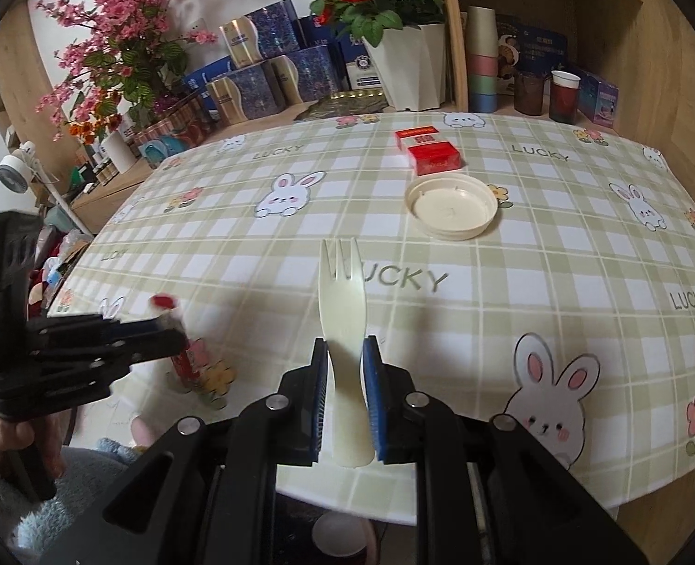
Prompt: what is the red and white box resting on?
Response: the checkered tablecloth

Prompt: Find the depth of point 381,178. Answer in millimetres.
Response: 320 mm

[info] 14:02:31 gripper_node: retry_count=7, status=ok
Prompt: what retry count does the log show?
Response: the log shows a retry count of 7.

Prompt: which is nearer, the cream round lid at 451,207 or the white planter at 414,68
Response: the cream round lid

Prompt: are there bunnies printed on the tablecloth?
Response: yes, there are cartoon white bunnies printed on it.

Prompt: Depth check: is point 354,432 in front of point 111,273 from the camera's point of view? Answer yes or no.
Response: yes

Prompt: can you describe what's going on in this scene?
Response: a black gripper is reaching over a table with a checkered cloth decorated with bunnies, flowers and words. a pale fork is between its jaws, with a shallow round cream item and a small red and white box further back. behind them are plants, stacked boxes and some cups, and another black gripper shows at the left.

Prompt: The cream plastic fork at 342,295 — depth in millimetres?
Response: 146 mm

